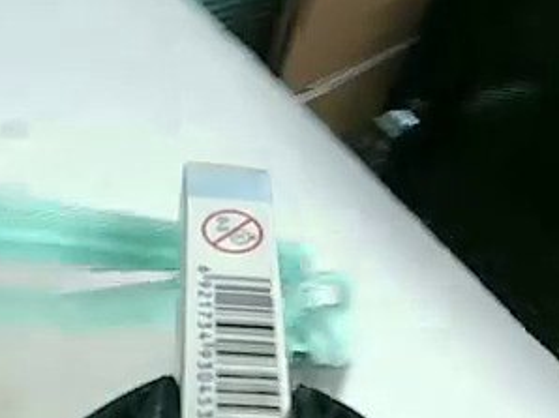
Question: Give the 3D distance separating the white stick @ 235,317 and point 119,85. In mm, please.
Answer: 443mm

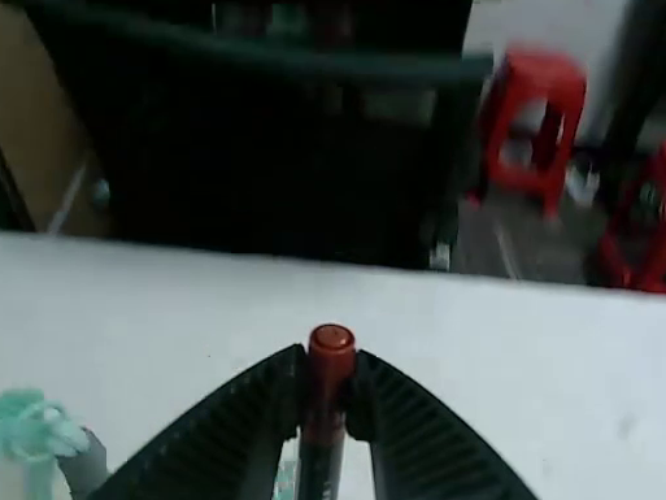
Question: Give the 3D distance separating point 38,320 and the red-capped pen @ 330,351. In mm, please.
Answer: 494mm

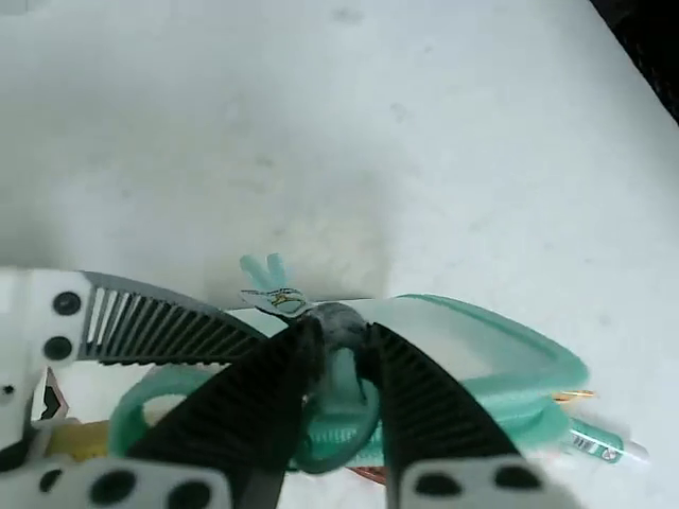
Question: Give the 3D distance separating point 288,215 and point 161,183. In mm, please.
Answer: 79mm

